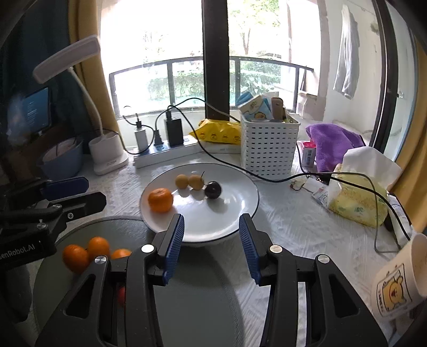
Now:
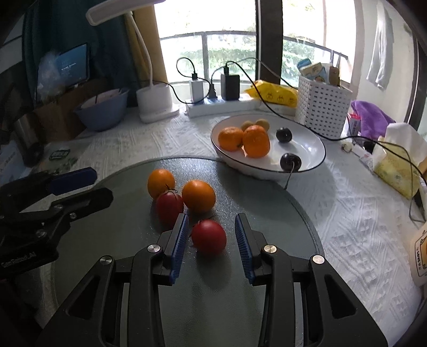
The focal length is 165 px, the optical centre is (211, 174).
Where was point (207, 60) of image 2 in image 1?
[173, 88]
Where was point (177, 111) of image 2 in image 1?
[127, 160]
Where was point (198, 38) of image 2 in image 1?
[164, 67]
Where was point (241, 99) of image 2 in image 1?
[185, 143]
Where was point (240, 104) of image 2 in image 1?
[184, 149]
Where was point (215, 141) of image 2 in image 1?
[145, 204]
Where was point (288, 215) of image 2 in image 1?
[206, 279]
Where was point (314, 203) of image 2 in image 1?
[239, 264]
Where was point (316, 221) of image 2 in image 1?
[237, 284]
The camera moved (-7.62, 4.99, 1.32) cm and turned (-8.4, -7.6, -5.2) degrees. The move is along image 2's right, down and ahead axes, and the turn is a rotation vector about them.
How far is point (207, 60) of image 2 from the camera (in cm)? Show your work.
In image 1: (173, 88)
Lens distortion: too large to triangulate
Depth: about 149.2 cm
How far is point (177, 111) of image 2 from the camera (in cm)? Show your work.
In image 1: (127, 160)
Lens distortion: too large to triangulate
Depth: about 38.5 cm
